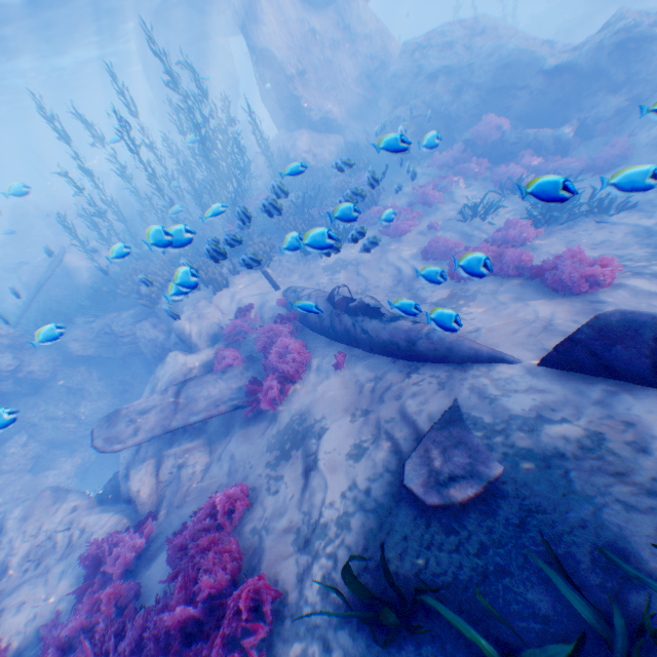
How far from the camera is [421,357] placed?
650 centimetres

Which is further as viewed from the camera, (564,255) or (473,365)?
(564,255)

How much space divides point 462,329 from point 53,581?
32.6 ft

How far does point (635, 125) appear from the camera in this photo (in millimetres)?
11711

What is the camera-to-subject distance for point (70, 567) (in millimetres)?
6820

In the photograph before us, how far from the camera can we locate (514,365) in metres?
5.00

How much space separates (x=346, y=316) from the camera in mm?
8359

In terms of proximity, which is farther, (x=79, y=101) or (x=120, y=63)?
(x=79, y=101)

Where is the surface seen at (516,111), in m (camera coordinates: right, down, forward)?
(8.07, -9.30, 14.08)

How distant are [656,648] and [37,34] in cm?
3636

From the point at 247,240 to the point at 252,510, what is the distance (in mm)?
11093

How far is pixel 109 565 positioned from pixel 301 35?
2408cm

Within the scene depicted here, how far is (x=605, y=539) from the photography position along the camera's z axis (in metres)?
2.86

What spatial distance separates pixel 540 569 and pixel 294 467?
368cm

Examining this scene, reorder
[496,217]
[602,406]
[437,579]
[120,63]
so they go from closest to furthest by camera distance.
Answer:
[437,579] < [602,406] < [496,217] < [120,63]

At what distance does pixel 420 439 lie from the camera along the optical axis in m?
4.51

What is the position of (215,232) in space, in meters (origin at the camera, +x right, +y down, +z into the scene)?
(-6.01, -5.09, 17.41)

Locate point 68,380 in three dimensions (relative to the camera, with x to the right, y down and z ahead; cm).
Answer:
(-1142, 227, 1441)

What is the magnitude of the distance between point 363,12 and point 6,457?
28.2 meters

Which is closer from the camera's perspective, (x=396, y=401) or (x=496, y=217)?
(x=396, y=401)

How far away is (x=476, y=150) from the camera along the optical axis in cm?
1416

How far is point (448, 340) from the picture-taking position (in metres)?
6.02

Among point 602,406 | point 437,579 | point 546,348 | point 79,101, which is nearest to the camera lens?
point 437,579
